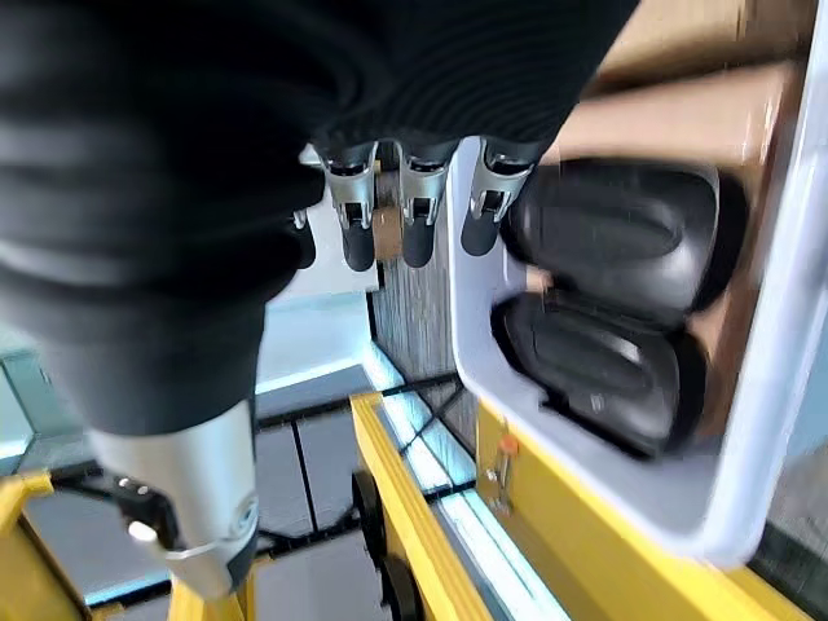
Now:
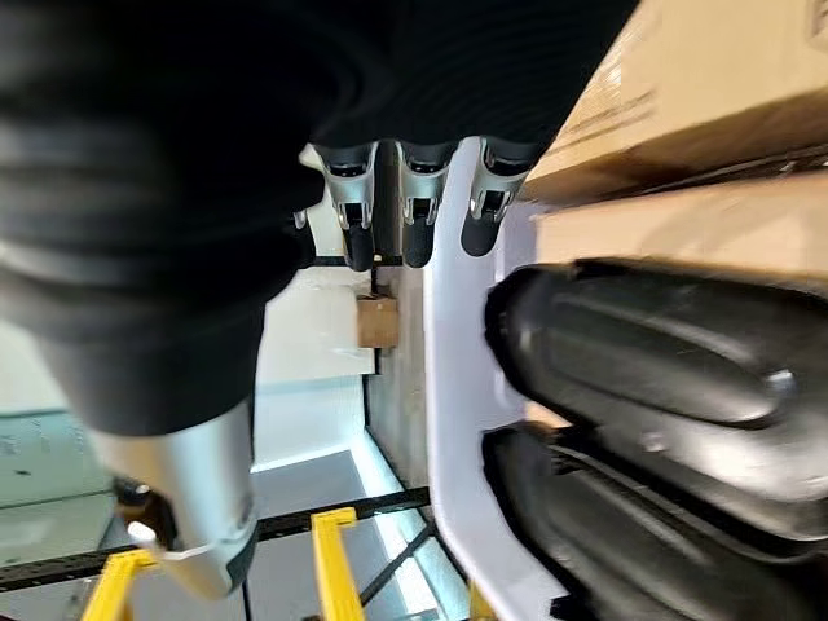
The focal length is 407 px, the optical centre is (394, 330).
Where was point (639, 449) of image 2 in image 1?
[599, 287]
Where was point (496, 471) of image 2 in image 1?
[500, 330]
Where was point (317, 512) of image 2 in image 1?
[352, 395]
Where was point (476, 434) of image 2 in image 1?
[488, 307]
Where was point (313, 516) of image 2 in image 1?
[350, 397]
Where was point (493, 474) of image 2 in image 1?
[500, 334]
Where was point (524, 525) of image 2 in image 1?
[522, 363]
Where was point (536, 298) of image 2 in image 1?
[529, 191]
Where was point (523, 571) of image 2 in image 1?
[521, 390]
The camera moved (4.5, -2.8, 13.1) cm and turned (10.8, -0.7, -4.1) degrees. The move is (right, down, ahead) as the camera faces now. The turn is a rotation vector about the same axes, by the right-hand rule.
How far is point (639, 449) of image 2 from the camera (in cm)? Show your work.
Match in image 1: (599, 287)
Lens distortion: small
Without the rotation = (599, 287) rotated by (-10.8, 0.7, 4.1) degrees = (605, 379)
Disparity in y = 379 - 449 = -70 px
Pixels from centre = 379 - 330 = 49 px
Depth = (focal length × move down - pixels from centre × move ahead) / disparity = (407 × (-2.8) - 49 × 13.1) / (-70) = (-1139.6 - 641.9) / (-70) = -1781.5 / (-70) = 25.4 cm
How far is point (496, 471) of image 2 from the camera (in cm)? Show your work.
Match in image 1: (500, 330)
Lens distortion: small
Without the rotation = (500, 330) rotated by (-10.8, 0.7, 4.1) degrees = (504, 416)
Disparity in y = 416 - 471 = -55 px
Pixels from centre = 416 - 330 = 86 px
Depth = (focal length × move down - pixels from centre × move ahead) / disparity = (407 × (-2.8) - 86 × 13.1) / (-55) = (-1139.6 - 1126.6) / (-55) = -2266.2 / (-55) = 41.2 cm
